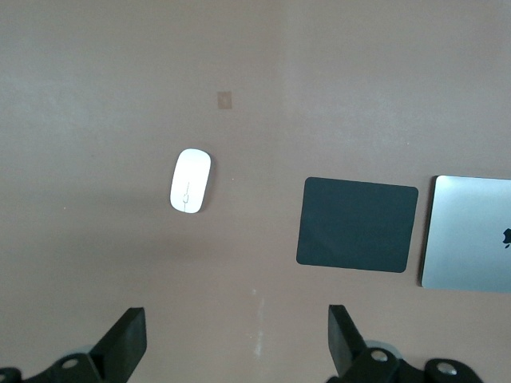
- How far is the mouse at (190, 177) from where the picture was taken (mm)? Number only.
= 533
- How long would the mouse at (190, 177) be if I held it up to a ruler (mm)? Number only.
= 111
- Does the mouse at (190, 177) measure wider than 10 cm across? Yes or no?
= No.
